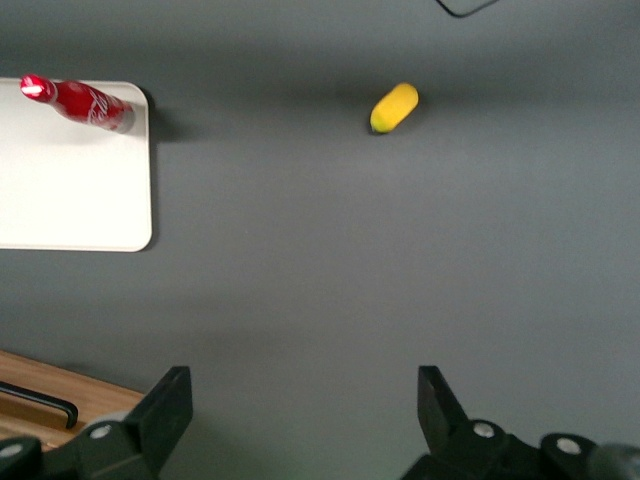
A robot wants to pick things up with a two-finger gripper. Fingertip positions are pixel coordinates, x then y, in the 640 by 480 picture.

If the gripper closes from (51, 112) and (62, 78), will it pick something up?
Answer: Yes

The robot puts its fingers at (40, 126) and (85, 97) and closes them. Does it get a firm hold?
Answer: No

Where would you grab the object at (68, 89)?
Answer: [[53, 116], [64, 76]]

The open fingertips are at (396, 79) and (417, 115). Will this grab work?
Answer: Yes

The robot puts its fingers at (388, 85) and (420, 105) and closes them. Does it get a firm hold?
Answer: Yes

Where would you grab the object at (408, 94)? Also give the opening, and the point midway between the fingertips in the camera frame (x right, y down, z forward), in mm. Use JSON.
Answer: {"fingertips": [[378, 95], [406, 124]], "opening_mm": 64, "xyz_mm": [106, -204, 602]}

